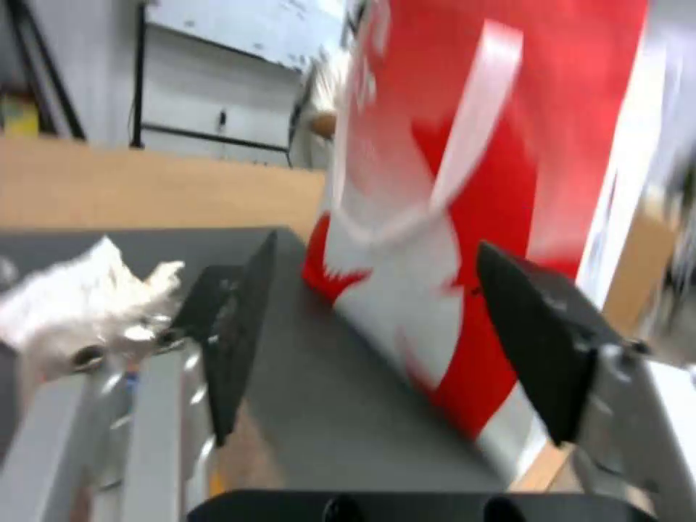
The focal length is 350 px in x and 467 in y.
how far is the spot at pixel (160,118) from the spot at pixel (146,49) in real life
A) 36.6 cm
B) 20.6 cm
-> A)
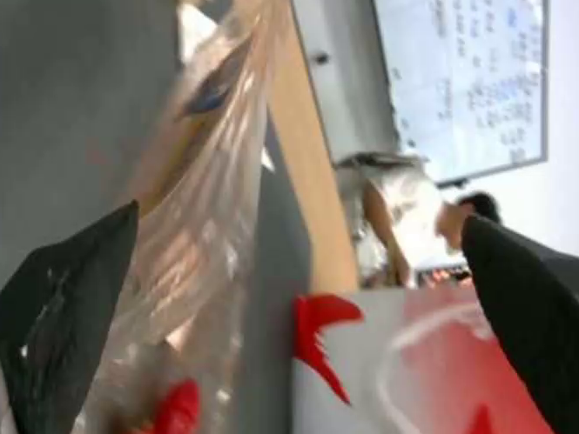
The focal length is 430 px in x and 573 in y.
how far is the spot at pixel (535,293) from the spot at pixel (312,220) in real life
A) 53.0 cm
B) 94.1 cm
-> A)
